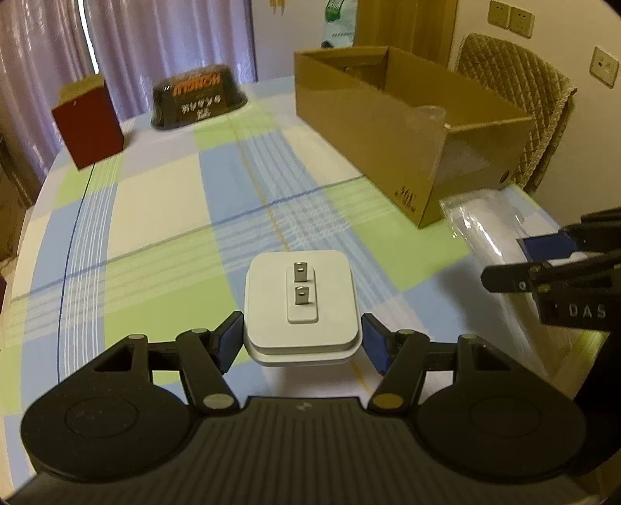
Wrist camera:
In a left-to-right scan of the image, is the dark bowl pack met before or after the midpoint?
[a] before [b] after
a
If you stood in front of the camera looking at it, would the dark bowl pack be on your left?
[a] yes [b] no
b
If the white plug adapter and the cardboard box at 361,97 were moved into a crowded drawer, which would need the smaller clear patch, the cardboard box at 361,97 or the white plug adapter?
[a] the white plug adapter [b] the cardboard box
a
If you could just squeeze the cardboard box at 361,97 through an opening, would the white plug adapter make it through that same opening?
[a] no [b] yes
b
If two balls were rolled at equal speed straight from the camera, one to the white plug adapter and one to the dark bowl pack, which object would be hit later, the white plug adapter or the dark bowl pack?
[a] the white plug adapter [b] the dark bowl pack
b
